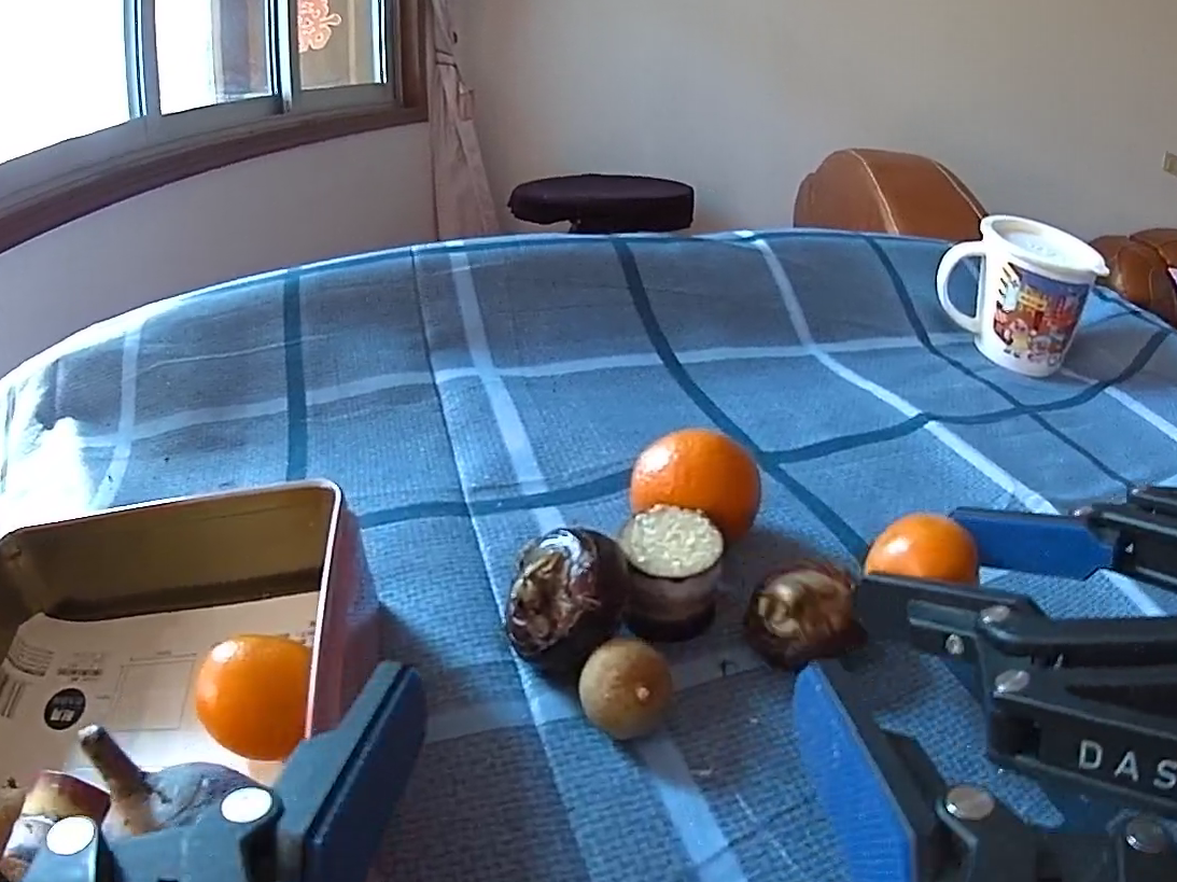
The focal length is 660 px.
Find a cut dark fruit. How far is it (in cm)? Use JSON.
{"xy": [673, 574], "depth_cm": 19.4}
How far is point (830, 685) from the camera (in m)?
0.105
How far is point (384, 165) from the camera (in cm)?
183.5
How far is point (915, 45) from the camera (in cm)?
178.2
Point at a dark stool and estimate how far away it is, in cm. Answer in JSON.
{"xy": [601, 203], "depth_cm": 186.2}
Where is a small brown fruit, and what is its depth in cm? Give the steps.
Location: (625, 689)
Edge pixels: (598, 729), (653, 647)
Apparent size = √((653 - 598)² + (729 - 647)²) = 99 px
Physical size ≈ 2.7 cm
Distance = focal length × physical size / apparent size = 660 × 2.7 / 99 = 18.0 cm
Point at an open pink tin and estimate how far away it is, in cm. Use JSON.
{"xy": [89, 542], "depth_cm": 18.3}
